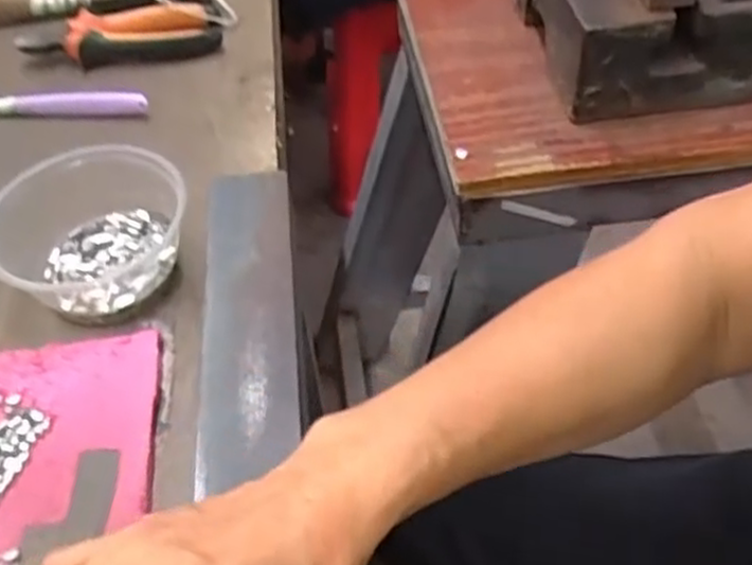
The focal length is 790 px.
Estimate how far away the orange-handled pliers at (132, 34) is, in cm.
61.3
